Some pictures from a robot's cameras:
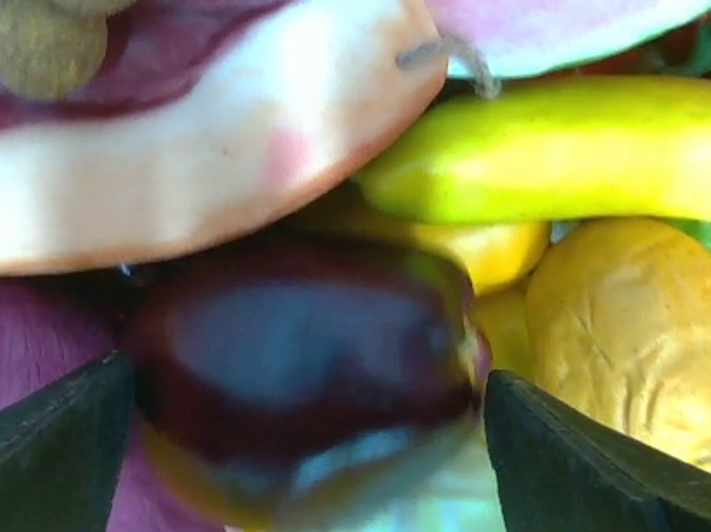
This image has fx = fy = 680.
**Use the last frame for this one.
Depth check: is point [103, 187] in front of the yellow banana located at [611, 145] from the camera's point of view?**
Yep

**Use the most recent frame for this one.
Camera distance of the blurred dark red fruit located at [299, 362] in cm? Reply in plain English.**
Around 12.9 centimeters.

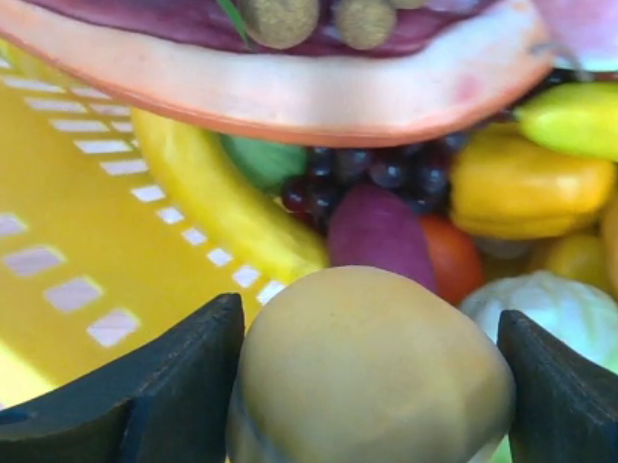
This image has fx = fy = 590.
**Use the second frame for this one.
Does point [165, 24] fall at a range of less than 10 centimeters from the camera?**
Nope

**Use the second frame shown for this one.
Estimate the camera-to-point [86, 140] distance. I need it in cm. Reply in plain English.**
Estimated at 27.6 centimeters.

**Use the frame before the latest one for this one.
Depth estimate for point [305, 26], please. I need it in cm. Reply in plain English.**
12.8 centimeters, roughly.

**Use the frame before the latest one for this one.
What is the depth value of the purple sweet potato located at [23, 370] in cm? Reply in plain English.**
I'd estimate 14.2 centimeters.

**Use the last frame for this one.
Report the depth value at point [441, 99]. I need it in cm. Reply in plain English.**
Its depth is about 21.4 centimeters.

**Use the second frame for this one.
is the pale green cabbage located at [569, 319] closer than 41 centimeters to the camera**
Yep

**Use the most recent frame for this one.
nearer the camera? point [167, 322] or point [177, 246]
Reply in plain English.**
Point [167, 322], by the look of it.

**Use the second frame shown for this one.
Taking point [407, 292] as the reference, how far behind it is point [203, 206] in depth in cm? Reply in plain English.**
By about 15.0 centimeters.

